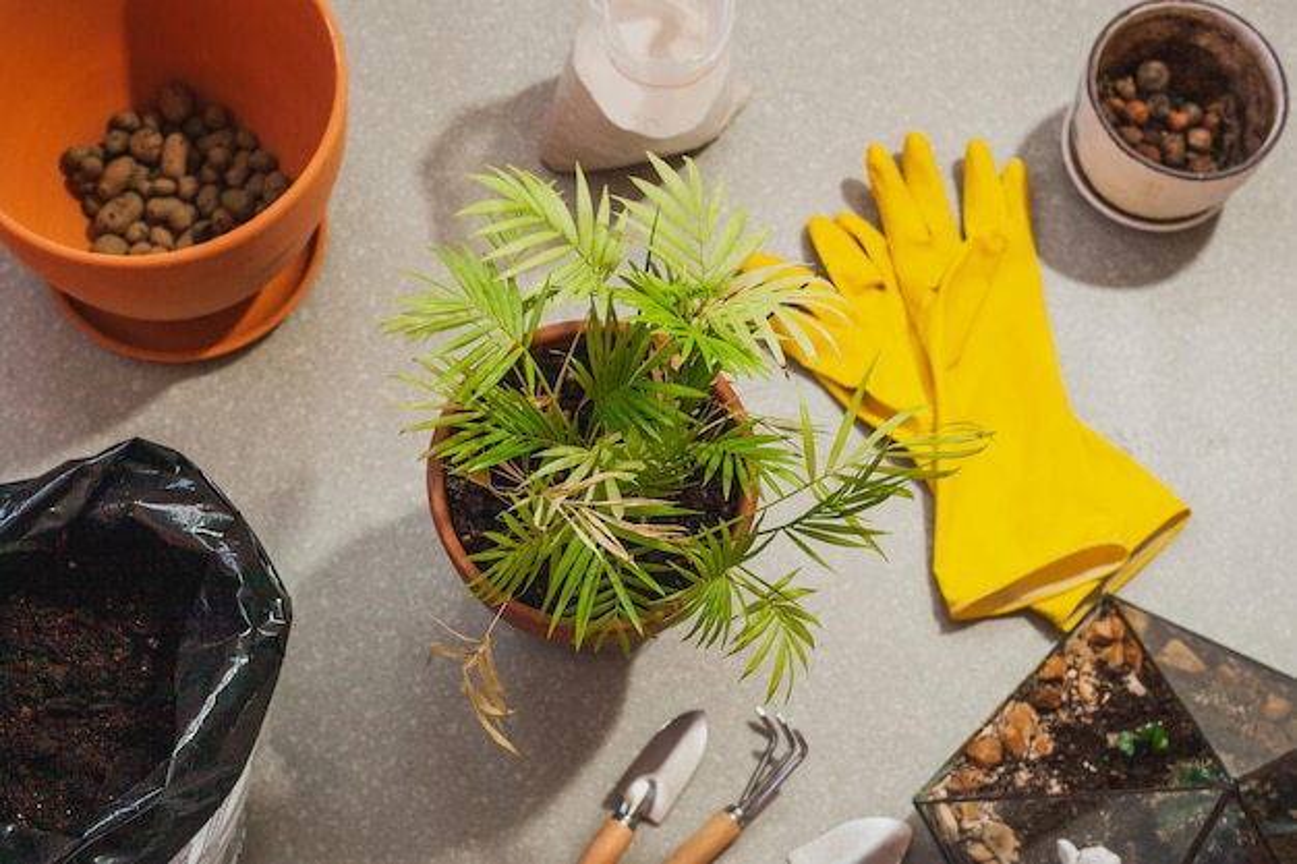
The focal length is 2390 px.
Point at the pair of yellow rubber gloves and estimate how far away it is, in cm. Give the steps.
Location: (981, 378)
Edges: (869, 150), (1088, 610)
Size in the image = sqrt((1088 - 869)**2 + (610 - 150)**2) = 509 px
Real size ~ 31.2 cm
Depth = focal length * real size / size in the image = 2390 * 31.2 / 509 = 146.5 cm
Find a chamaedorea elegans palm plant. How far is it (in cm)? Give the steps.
Location: (639, 415)
Edges: (469, 208), (813, 647)
Size in the image = sqrt((813 - 469)**2 + (647 - 208)**2) = 558 px
Real size ~ 27.9 cm
Depth = focal length * real size / size in the image = 2390 * 27.9 / 558 = 119.5 cm
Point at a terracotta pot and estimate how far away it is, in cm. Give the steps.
Location: (469, 570)
Edges: (502, 616), (581, 322)
Size in the image = sqrt((581 - 502)**2 + (616 - 322)**2) = 304 px
Real size ~ 15.8 cm
Depth = focal length * real size / size in the image = 2390 * 15.8 / 304 = 124.2 cm
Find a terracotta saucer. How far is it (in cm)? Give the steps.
Location: (206, 326)
Edges: (92, 338), (313, 280)
Size in the image = sqrt((313 - 92)**2 + (338 - 280)**2) = 228 px
Real size ~ 13.6 cm
Depth = focal length * real size / size in the image = 2390 * 13.6 / 228 = 142.6 cm
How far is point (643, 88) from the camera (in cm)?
143.3
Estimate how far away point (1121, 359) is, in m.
1.49
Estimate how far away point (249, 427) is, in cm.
142.5
